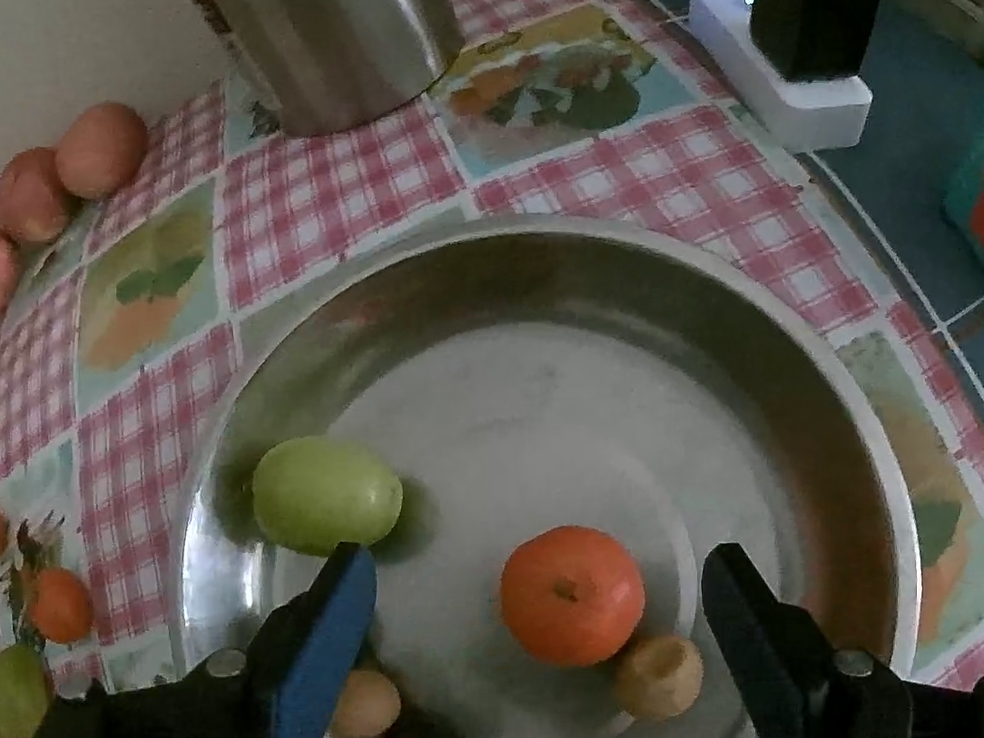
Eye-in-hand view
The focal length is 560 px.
The tangerine seen at (570, 592) is not as close as the green fruit seen at (322, 494) to which side edge of the photo, left or right?
A. right B. left
B. left
Where would you grab the green fruit seen at (322, 494), its left or right side, to pull it in toward the middle of the image?
A. right B. left
A. right
